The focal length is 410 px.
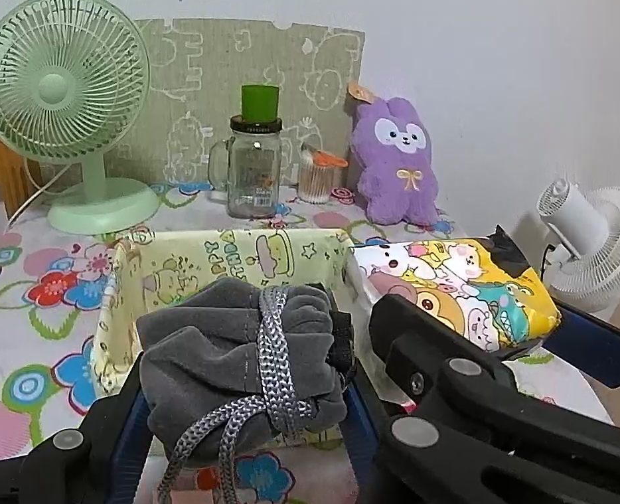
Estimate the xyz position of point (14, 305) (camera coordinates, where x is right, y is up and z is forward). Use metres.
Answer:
(-0.308, -0.056, 0.345)

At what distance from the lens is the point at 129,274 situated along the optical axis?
297mm

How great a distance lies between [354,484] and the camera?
0.250m

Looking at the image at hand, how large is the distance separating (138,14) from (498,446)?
67.1 cm

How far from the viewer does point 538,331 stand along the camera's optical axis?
12.4cm

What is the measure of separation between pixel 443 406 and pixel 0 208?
799mm

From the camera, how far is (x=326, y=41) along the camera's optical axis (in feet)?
1.975

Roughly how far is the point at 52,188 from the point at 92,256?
262 millimetres

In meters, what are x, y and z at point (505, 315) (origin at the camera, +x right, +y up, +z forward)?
(0.065, -0.020, 0.123)

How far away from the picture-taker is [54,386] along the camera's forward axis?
10.80 inches

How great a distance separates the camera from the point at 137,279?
0.316 metres

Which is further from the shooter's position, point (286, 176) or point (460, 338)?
point (286, 176)

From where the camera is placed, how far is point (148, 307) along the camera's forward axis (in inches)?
13.41

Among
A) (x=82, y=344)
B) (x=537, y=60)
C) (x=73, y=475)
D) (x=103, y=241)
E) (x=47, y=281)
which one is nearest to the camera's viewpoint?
(x=73, y=475)

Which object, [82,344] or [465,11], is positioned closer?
[82,344]

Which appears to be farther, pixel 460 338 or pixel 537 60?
pixel 537 60

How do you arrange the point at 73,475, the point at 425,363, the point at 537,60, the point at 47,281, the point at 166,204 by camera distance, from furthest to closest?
1. the point at 537,60
2. the point at 166,204
3. the point at 47,281
4. the point at 425,363
5. the point at 73,475

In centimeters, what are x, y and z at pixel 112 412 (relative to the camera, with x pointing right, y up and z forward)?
(-4.4, -3.7, 8.0)

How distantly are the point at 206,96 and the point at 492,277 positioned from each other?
1.928 ft

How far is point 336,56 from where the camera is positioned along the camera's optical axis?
24.38 inches

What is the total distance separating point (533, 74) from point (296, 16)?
49.8 cm

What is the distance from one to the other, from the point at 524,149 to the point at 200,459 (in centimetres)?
89.1

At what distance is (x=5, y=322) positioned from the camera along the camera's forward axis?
320 millimetres
